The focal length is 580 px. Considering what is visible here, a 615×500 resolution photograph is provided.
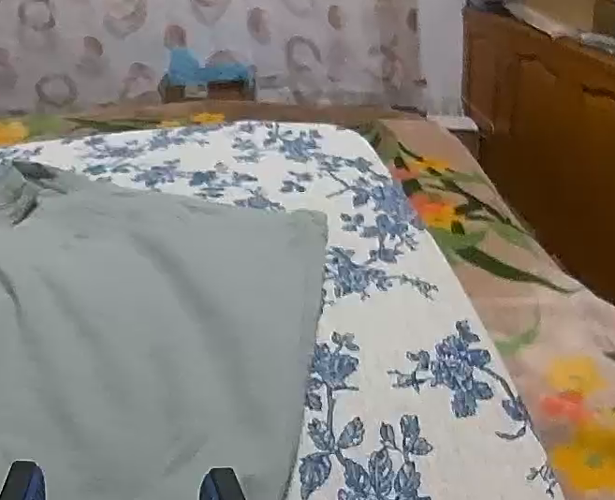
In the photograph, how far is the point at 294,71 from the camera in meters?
2.069

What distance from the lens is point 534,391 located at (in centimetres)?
57.8

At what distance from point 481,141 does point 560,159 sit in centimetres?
56.8

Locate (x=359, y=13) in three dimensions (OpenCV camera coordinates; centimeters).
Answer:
(23.8, -84.8, 198.0)

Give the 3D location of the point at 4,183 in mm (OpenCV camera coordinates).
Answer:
(-191, -48, 334)

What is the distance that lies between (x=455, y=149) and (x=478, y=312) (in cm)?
64.2

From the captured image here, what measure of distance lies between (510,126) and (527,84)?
0.640ft

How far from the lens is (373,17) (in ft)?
6.528

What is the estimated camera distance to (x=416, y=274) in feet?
0.929

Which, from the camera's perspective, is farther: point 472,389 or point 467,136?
point 467,136

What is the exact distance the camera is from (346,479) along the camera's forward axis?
0.580 feet

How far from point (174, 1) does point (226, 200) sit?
5.988ft

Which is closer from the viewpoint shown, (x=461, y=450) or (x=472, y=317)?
(x=461, y=450)

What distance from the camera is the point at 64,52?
1.913 meters

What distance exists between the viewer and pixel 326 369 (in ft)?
0.730

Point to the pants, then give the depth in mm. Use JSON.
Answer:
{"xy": [137, 347], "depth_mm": 224}

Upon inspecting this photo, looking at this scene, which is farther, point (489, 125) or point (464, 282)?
point (489, 125)

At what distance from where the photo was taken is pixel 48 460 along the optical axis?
0.169 meters
